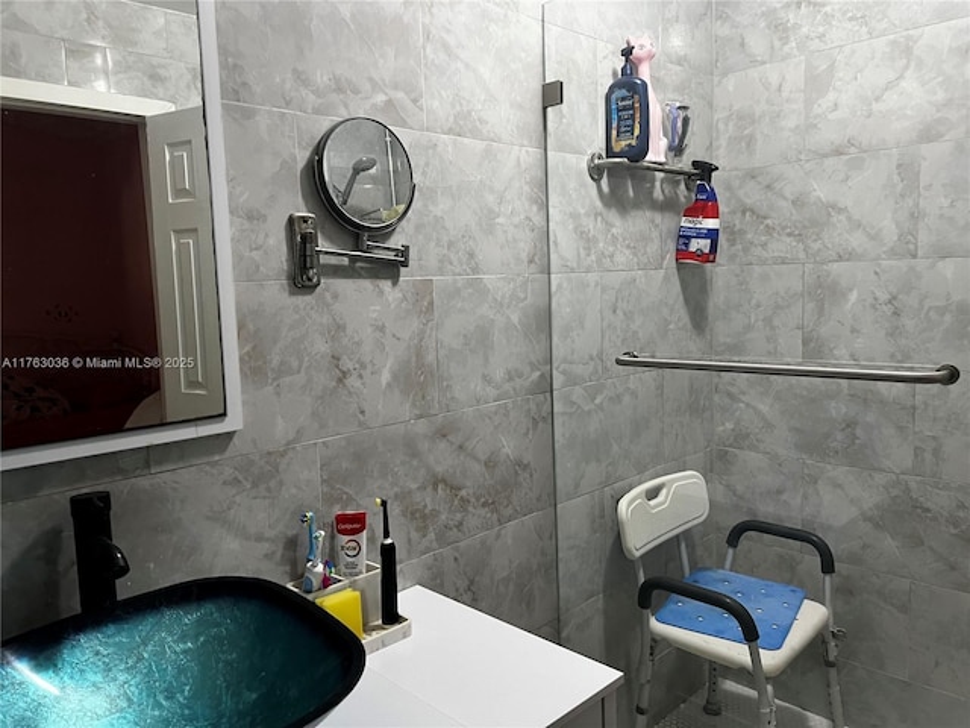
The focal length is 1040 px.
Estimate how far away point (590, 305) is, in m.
2.480
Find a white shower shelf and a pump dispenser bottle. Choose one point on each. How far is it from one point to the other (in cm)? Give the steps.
White shower shelf: at (663, 169), depth ~ 235.5 cm
Pump dispenser bottle: at (628, 114), depth ~ 239.0 cm
Offset in the image plane ~ 15.2 cm
Depth offset = 239.0 - 235.5 = 3.5 cm
Straight-line distance = sqrt(offset in the image plane**2 + depth offset**2) = sqrt(15.2**2 + 3.5**2) = 15.6 cm
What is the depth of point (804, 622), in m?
2.209
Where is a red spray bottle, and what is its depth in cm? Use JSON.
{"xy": [700, 220], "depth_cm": 231.1}
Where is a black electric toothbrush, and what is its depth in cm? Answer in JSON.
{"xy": [388, 571], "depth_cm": 203.1}
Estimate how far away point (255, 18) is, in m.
1.906
